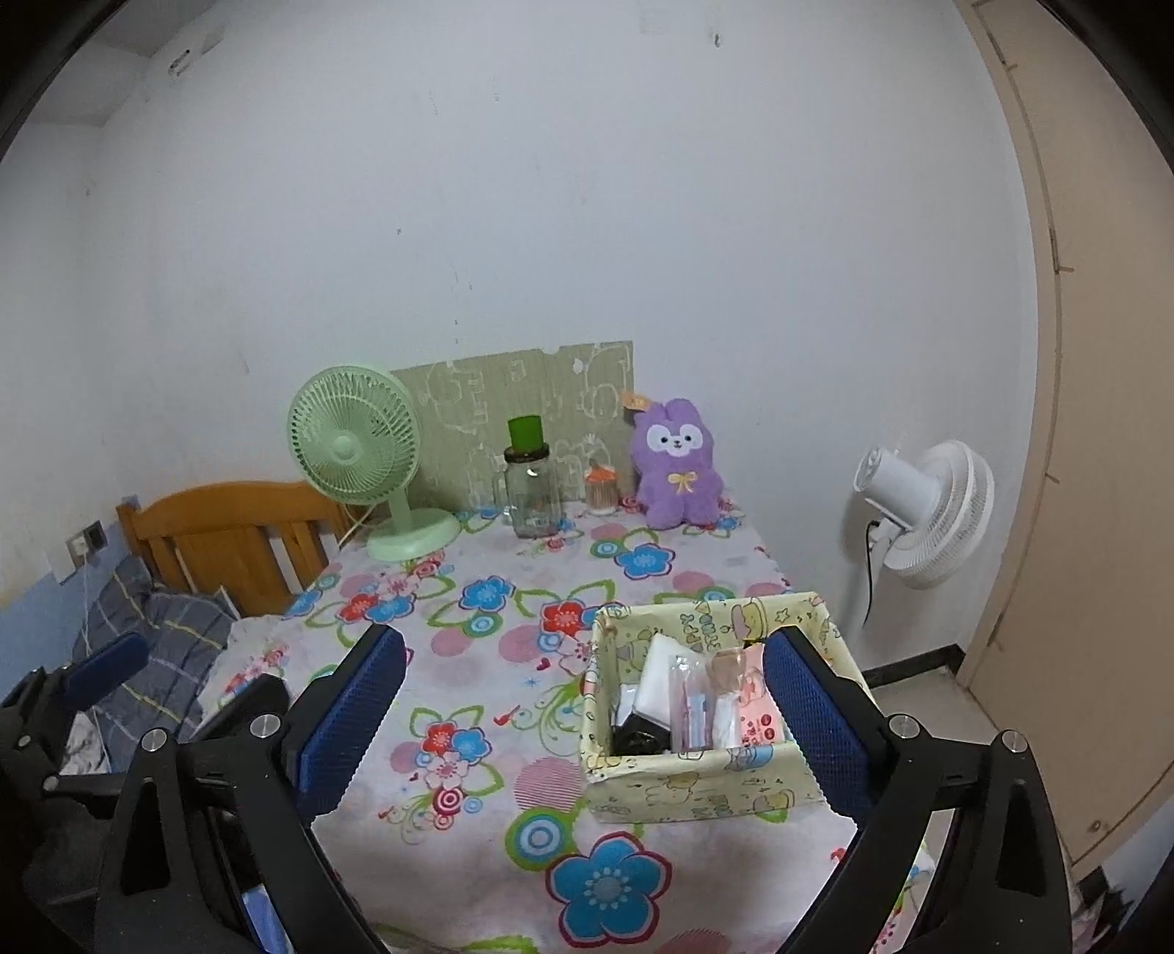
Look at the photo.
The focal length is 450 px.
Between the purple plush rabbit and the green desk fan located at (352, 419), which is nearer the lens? the green desk fan
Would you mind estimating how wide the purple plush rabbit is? approx. 11.8 centimetres
